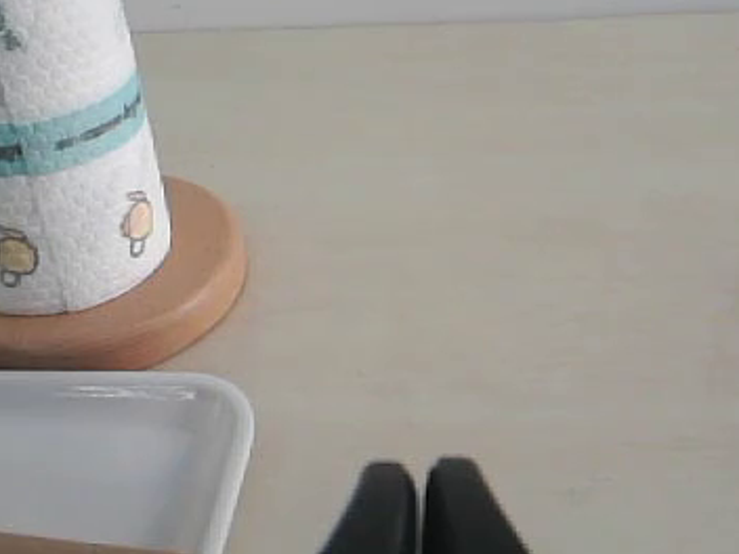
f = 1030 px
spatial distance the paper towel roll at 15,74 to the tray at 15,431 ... 12.7 cm.
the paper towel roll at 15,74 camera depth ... 33.9 cm.
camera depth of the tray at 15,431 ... 38.0 cm.
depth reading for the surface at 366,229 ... 47.0 cm.
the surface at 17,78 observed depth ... 34.0 cm.
